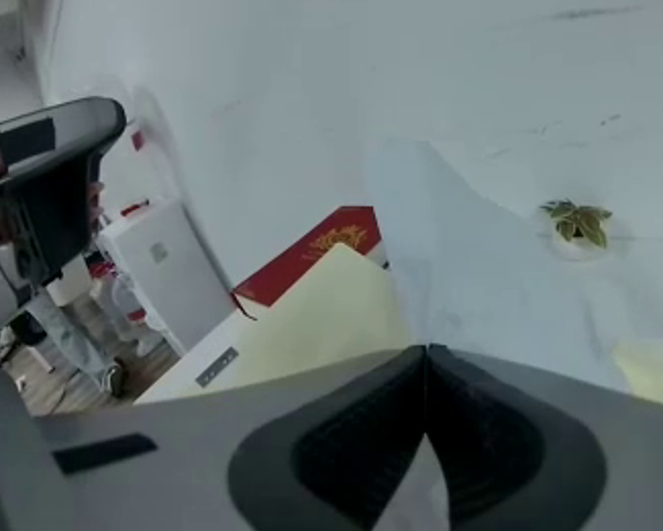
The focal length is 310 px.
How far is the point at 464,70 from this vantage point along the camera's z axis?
12.30 inches

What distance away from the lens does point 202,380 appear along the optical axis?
240 millimetres

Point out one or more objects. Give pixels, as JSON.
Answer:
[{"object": "sheet", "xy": [478, 248]}]

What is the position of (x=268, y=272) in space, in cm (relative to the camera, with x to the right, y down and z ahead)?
(-9.5, 1.2, 48.8)

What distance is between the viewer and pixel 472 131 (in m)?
0.356

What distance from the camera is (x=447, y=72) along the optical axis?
0.328 m

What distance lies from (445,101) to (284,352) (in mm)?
356

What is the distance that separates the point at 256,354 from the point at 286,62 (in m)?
0.483

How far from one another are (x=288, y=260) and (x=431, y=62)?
1.192 ft

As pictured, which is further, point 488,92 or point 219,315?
point 219,315

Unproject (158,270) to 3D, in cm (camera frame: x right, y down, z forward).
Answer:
(-61.2, 3.6, 110.8)

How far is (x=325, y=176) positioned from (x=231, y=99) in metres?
0.294

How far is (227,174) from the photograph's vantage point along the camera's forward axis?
812mm

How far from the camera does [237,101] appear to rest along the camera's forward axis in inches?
24.81

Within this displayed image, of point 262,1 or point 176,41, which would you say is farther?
point 176,41

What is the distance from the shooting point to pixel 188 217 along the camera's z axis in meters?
1.156

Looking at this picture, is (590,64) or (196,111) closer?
(590,64)

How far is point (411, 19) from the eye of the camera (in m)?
0.314
